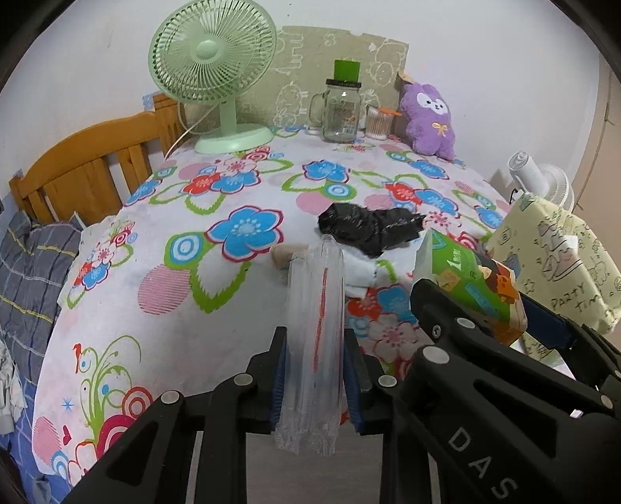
Now determine: the surface at (219, 74) or the surface at (202, 111), which is farther from the camera?
[A] the surface at (219, 74)
[B] the surface at (202, 111)
Answer: [B] the surface at (202, 111)
Please report the distance between the lens and the surface at (143, 398).
[A] 16.3 centimeters
[B] 11.6 centimeters
Answer: [B] 11.6 centimeters
From this vantage point, how far off is the surface at (183, 316)?
[A] 61.9 centimeters
[B] 32.4 centimeters
[C] 17.0 centimeters
[D] 118.1 centimeters
Answer: [C] 17.0 centimeters
How much distance separates the camera from the surface at (392, 153)?
[A] 45.9 centimeters
[B] 97.7 centimeters
[C] 21.6 centimeters
Answer: [A] 45.9 centimeters
hey which is further back, the surface at (393, 120) or the surface at (344, 433)
[A] the surface at (344, 433)
[B] the surface at (393, 120)
Answer: [B] the surface at (393, 120)
